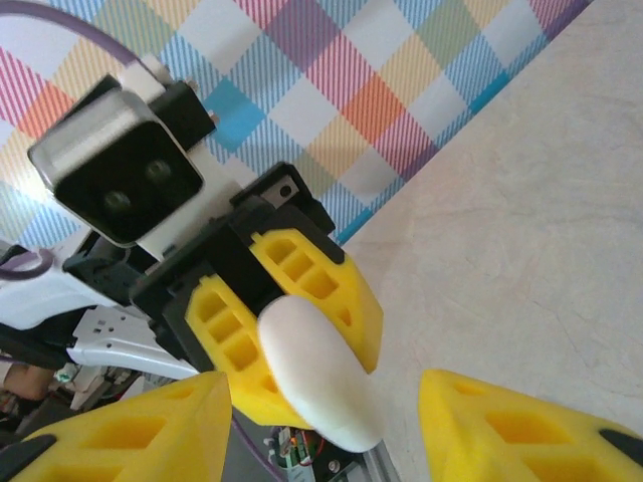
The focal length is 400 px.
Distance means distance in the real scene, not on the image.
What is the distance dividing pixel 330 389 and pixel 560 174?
49.3 cm

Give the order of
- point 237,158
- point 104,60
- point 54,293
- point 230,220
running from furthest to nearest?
point 237,158 > point 104,60 > point 54,293 > point 230,220

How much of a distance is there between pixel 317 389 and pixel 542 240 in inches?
16.93

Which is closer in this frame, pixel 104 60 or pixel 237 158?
pixel 104 60

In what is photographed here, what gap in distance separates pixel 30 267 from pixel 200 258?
0.258 m

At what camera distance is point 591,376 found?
343 mm

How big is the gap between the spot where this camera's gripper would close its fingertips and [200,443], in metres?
0.030

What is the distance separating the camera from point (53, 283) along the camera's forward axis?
1.102 feet

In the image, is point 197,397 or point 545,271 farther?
point 545,271

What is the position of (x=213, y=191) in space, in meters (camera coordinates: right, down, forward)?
(-0.048, -0.024, 0.184)

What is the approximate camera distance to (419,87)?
686 mm

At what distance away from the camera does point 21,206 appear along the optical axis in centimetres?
62.7

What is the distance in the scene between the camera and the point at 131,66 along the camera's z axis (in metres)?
0.158

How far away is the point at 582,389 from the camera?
0.341 m

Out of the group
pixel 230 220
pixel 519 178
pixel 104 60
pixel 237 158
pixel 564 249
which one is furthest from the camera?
pixel 237 158

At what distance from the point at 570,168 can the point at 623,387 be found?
0.872 ft

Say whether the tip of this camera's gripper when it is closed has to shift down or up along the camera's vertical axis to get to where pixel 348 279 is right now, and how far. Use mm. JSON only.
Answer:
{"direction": "up", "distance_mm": 22}

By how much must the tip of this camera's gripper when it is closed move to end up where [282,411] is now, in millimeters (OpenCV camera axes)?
(-12, 17, 28)

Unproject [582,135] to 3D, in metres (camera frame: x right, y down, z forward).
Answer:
(0.333, -0.135, 0.490)

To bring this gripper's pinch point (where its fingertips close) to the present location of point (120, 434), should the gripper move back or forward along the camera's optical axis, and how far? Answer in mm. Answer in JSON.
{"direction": "back", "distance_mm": 22}

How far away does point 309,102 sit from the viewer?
25.79 inches

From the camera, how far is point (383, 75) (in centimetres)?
66.2

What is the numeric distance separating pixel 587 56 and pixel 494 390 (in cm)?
66.5

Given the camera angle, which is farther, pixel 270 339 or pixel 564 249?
pixel 564 249

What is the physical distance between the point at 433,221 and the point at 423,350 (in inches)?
8.13

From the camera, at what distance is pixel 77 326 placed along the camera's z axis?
1.442 feet

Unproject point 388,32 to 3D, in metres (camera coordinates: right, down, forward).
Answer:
(0.115, -0.338, 0.632)
